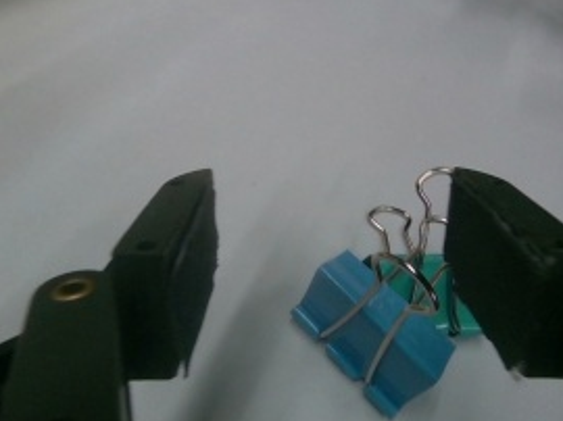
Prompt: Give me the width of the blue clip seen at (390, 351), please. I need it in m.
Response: 0.041 m

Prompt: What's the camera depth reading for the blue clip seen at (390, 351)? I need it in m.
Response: 0.124 m

